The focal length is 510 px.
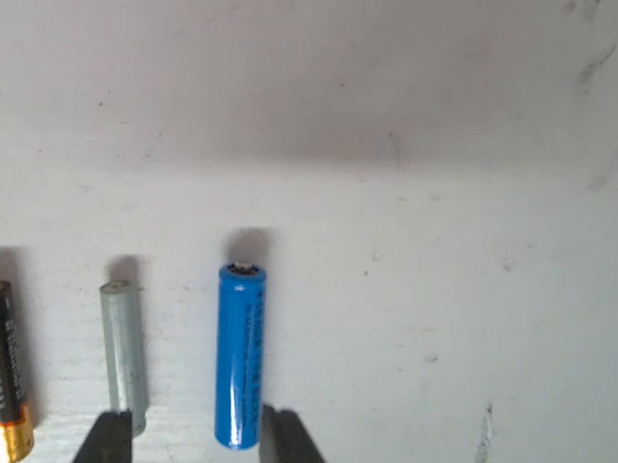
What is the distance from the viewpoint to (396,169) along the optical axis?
0.160 meters

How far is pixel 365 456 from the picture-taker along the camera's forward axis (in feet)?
0.593

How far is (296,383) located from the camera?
169 millimetres

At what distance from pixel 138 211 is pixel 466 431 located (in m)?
0.122

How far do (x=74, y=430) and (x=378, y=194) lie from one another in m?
0.117

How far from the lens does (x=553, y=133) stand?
0.168 meters

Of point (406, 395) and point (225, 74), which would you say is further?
point (406, 395)

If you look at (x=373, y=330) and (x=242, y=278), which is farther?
(x=373, y=330)

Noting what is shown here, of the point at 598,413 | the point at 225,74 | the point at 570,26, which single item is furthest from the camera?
the point at 598,413

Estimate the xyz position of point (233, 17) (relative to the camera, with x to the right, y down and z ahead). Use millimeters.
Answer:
(-21, -57, 138)

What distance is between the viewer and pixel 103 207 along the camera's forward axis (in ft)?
0.466

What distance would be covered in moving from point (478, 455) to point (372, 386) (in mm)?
41

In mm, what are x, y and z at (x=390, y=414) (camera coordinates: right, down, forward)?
(23, 52, 179)

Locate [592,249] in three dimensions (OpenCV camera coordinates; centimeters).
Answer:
(8.2, 0.3, 18.0)

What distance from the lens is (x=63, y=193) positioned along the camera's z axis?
13.8 centimetres

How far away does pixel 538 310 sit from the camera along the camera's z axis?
181 millimetres

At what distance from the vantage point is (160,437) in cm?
16.4

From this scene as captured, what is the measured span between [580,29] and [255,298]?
0.119 meters

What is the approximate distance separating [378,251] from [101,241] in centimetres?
8.4

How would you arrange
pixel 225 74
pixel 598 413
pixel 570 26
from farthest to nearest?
pixel 598 413
pixel 570 26
pixel 225 74

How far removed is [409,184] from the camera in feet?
0.532

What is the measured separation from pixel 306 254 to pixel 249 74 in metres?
0.054
